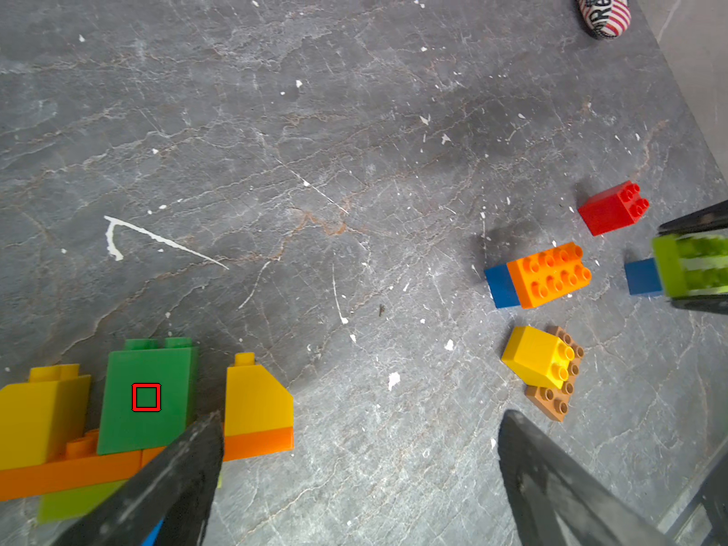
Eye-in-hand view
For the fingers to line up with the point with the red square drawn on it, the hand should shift nine centimetres to the left.
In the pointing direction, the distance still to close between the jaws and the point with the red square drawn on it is three centimetres.
